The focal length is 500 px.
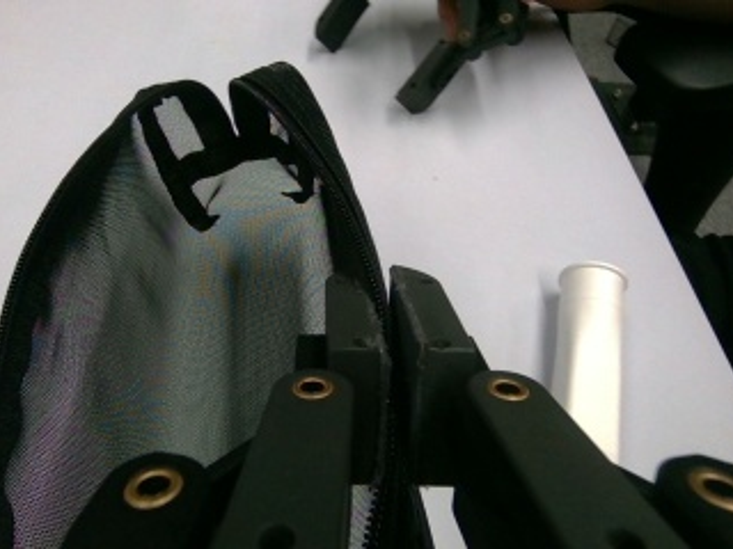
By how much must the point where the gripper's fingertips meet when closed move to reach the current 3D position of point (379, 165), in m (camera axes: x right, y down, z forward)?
(0.004, -0.066, 0.160)

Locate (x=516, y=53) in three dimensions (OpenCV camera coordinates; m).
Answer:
(0.102, -0.151, 0.345)

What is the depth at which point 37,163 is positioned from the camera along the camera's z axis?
10.17 inches

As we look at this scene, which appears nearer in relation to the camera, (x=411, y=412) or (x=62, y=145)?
(x=411, y=412)

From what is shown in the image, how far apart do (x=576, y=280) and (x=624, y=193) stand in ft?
0.30

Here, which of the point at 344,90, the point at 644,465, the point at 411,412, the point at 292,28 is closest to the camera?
the point at 411,412

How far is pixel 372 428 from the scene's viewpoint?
0.261ft

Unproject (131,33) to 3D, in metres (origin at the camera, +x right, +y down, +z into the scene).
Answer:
(-0.166, -0.171, 0.336)

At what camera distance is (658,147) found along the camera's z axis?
444 mm

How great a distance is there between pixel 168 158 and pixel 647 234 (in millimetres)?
228

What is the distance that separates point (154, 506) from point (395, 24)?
374 millimetres

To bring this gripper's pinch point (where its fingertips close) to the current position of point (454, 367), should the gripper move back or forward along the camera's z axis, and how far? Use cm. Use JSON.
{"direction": "back", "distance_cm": 3.4}

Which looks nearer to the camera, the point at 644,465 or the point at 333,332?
the point at 333,332

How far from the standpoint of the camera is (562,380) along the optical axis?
0.618ft

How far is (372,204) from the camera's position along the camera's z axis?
0.26 m

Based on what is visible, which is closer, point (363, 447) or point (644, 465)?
point (363, 447)

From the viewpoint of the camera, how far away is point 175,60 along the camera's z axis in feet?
1.05

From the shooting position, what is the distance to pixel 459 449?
2.99 inches

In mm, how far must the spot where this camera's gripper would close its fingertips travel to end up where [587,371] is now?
109

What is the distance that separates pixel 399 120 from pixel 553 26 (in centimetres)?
16.4

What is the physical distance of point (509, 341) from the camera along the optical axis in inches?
8.45

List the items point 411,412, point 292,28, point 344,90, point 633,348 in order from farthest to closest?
1. point 292,28
2. point 344,90
3. point 633,348
4. point 411,412

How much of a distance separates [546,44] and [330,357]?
13.81 inches

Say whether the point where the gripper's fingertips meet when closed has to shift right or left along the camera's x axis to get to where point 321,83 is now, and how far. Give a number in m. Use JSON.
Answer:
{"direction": "left", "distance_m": 0.031}

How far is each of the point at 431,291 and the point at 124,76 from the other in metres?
0.30

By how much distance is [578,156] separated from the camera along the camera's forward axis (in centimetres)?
28.7

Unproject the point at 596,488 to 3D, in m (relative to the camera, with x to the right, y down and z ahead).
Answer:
(0.025, 0.023, 0.055)
